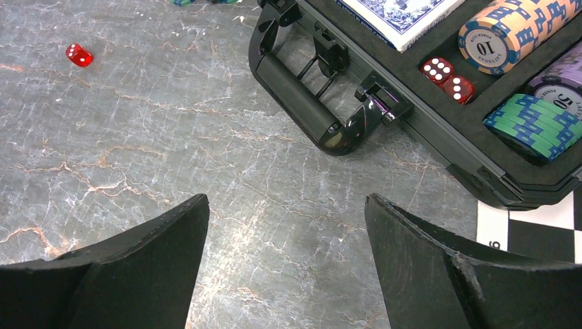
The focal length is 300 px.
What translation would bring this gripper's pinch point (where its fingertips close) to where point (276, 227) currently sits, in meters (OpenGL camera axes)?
(-0.009, -0.032, -0.084)

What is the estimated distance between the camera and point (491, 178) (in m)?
0.168

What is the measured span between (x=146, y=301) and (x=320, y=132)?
0.550 feet

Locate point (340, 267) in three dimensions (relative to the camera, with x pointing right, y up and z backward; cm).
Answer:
(3.7, -7.4, -21.5)

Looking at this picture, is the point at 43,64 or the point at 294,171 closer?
the point at 294,171

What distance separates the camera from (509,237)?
0.644 feet

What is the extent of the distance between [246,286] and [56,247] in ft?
0.619

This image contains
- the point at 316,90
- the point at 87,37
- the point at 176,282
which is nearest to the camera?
the point at 176,282

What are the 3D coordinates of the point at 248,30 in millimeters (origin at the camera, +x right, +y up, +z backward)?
(-40, 134, -293)

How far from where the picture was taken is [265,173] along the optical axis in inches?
9.76

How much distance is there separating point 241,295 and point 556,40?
264 mm

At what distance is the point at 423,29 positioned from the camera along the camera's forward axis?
18.8cm

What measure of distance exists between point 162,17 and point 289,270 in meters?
0.298

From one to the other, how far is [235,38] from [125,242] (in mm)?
257

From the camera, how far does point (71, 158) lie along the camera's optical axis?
0.974ft

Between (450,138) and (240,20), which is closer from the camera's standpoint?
(450,138)

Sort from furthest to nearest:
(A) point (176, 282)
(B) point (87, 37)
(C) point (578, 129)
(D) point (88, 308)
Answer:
(B) point (87, 37)
(C) point (578, 129)
(A) point (176, 282)
(D) point (88, 308)

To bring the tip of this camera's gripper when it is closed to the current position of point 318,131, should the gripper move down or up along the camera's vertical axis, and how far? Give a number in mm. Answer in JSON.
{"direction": "up", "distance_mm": 42}

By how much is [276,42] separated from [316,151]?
11.7cm

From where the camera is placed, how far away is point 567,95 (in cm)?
16.1

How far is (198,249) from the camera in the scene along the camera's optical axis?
0.129 metres

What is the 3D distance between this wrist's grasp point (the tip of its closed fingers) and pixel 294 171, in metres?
0.094

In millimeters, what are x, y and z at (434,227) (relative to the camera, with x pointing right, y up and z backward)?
(48, -21, -97)

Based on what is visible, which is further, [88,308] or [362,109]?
[362,109]

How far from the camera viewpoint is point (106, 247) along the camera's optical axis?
8.0cm

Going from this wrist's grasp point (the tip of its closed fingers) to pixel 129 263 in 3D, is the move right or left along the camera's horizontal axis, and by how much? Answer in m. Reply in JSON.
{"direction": "left", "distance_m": 0.039}

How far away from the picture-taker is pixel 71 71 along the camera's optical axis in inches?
13.07
